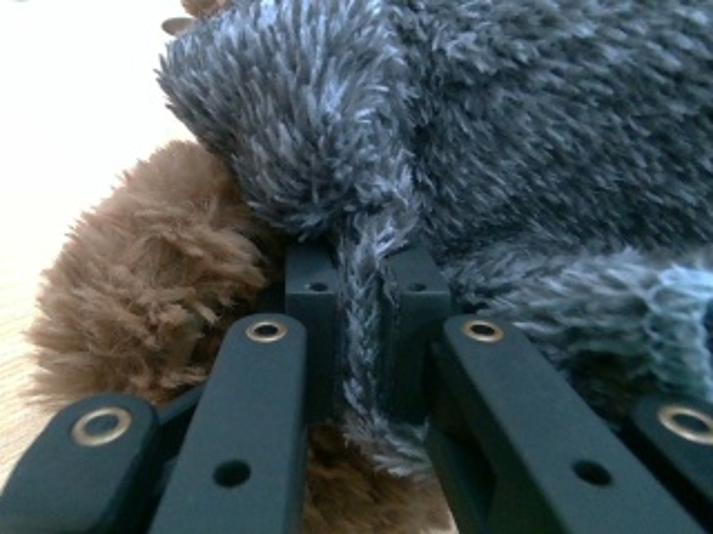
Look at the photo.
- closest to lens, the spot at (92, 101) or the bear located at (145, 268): bear located at (145, 268)
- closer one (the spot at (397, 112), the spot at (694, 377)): spot at (694, 377)
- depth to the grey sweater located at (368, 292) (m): 0.093
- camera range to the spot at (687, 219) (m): 0.096
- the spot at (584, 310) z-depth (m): 0.084
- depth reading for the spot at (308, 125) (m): 0.092
